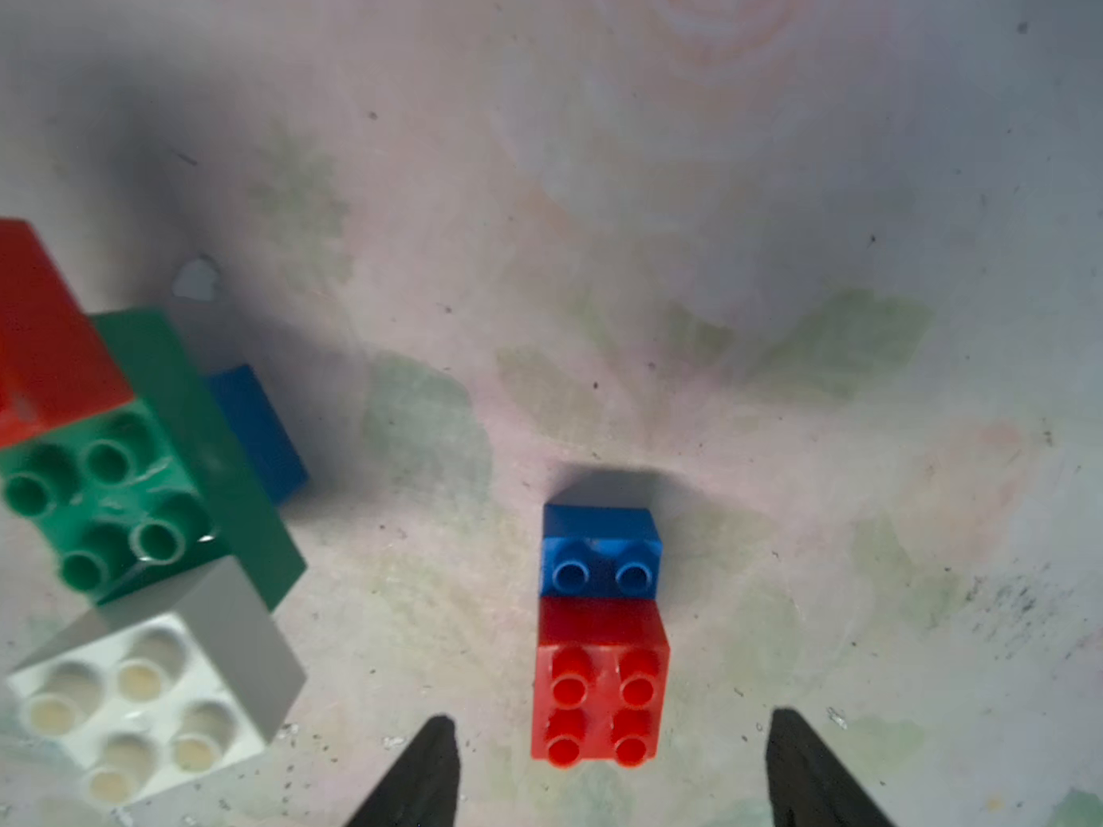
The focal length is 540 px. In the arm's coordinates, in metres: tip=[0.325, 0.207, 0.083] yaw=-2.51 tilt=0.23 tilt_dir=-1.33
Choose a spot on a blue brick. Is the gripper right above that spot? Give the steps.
Blue brick: at (600, 555)
Going straight down, the gripper lands at: (582, 580)
Gap right in the image ≈ 0.005 m
Gap up in the image ≈ 0.005 m
Image right, in the arm's axes = (cos(yaw), sin(yaw)) = (cos(-2.51), sin(-2.51)) = (-0.807, -0.590)
Image up, in the arm's axes = (-sin(yaw), cos(yaw)) = (0.590, -0.807)
Move = gap right × image right + gap up × image up = 0.005 × (-0.807, -0.590) + 0.005 × (0.590, -0.807) = (-0.001, -0.007) m
New position = tip + move = (0.325, 0.207) + (-0.001, -0.007) = (0.324, 0.200) m
Length of the move = √((-0.001)² + (-0.007)²) = 0.007 m
Lined up (within 0.02 m)? 0.007 < 0.02, so yes
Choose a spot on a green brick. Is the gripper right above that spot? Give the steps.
Green brick: at (138, 492)
Going straight down, the gripper lands at: (582, 580)
Gap right in the image ≈ -0.089 m
Gap up in the image ≈ 0.032 m
Image right, in the arm's axes = (cos(yaw), sin(yaw)) = (cos(-2.51), sin(-2.51)) = (-0.807, -0.590)
Image up, in the arm's axes = (-sin(yaw), cos(yaw)) = (0.590, -0.807)
Move = gap right × image right + gap up × image up = -0.089 × (-0.807, -0.590) + 0.032 × (0.590, -0.807) = (0.091, 0.027) m
New position = tip + move = (0.325, 0.207) + (0.091, 0.027) = (0.416, 0.234) m
Length of the move = √(0.091² + 0.027²) = 0.095 m
Lined up (within 0.02 m)? 0.095 ≥ 0.02, so no
